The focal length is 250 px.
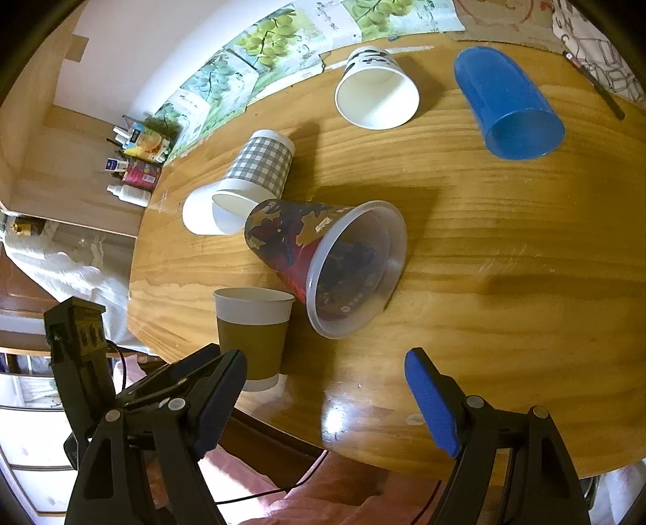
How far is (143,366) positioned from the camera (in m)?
1.479

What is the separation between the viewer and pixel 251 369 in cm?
19.1

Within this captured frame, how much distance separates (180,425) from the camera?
0.063 m

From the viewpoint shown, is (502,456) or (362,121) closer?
(502,456)

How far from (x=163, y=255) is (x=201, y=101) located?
0.355 m

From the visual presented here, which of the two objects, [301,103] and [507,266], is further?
[301,103]

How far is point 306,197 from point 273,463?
109.3 centimetres

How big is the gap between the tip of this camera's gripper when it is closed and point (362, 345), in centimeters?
7.1

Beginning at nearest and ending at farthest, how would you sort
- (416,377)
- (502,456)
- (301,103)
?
(416,377), (502,456), (301,103)

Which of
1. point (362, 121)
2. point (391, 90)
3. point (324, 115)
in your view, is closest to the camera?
point (391, 90)

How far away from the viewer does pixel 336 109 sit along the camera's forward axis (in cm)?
23.2

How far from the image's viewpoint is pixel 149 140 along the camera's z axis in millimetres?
421

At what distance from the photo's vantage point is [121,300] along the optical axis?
563mm

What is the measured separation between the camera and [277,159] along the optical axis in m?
0.214

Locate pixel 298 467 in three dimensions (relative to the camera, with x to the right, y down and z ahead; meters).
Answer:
(-0.125, 0.788, 0.866)

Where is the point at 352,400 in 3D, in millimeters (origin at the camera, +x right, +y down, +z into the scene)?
(21, 96, 192)

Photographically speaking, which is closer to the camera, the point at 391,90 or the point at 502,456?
the point at 502,456

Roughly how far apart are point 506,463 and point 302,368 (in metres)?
0.202

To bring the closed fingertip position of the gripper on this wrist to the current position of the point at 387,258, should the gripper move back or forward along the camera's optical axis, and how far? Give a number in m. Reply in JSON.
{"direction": "forward", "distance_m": 0.040}

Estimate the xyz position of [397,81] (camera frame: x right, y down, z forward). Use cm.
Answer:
(5.7, -16.5, 14.6)

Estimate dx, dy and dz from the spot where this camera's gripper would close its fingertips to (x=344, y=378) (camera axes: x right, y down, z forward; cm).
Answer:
(1.3, 4.1, 6.8)

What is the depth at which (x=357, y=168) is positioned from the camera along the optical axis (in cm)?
21.1

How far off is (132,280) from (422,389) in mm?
699

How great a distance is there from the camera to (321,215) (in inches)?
5.48

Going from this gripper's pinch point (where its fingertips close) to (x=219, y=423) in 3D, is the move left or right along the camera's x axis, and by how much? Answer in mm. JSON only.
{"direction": "left", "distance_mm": 42}

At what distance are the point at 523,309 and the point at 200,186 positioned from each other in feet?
1.478

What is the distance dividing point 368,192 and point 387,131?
0.223 feet
